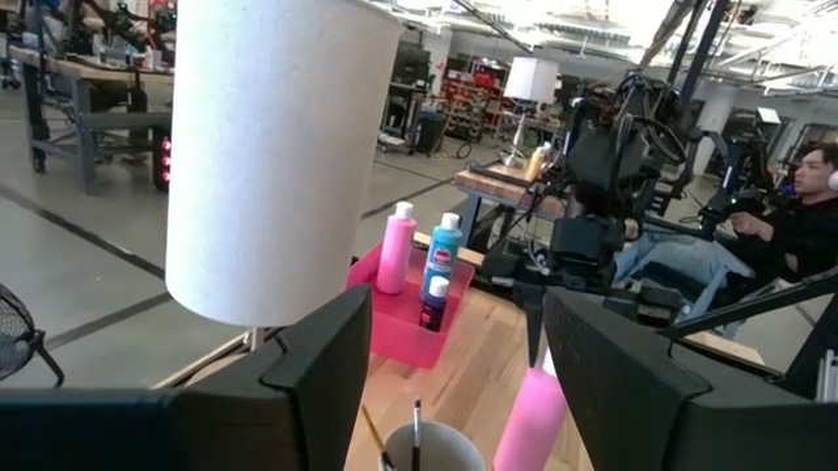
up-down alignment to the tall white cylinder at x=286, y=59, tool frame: Up 2.8 inches
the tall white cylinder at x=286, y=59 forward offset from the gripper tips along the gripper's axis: 7.4 inches
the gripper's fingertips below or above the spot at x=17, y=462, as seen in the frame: Above
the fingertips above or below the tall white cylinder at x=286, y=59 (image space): Below
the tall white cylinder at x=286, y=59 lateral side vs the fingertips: Left
